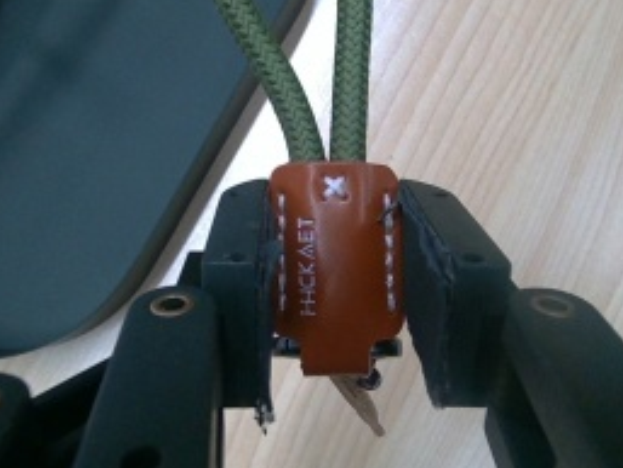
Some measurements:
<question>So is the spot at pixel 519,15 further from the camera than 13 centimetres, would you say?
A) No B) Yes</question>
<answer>B</answer>
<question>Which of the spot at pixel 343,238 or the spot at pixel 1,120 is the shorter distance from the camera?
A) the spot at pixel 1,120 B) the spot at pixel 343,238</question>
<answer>B</answer>
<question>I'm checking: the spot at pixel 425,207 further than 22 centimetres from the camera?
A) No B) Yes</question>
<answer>A</answer>
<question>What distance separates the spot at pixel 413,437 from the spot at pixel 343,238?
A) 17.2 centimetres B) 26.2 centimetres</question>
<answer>A</answer>
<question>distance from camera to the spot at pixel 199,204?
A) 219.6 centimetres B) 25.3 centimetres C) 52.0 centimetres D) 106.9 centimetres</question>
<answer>B</answer>
